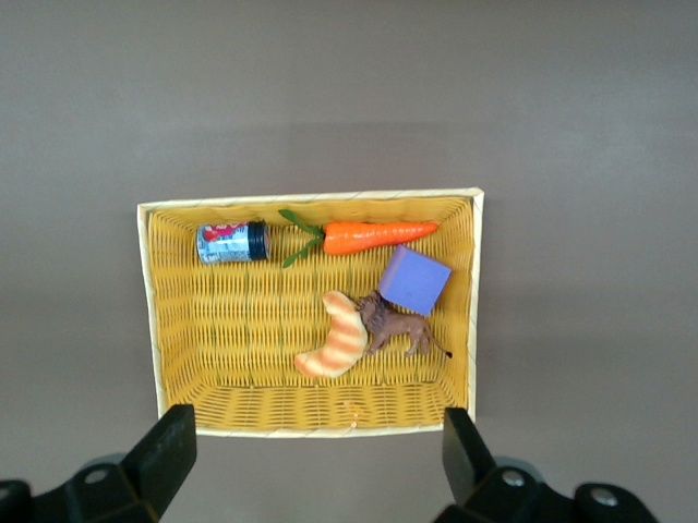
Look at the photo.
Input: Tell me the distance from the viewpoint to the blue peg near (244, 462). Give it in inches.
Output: I can't find the blue peg in this picture.
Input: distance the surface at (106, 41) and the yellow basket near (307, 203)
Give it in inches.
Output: Around 12.6 in.
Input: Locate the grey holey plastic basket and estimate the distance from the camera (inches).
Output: I don't see the grey holey plastic basket anywhere in the frame.
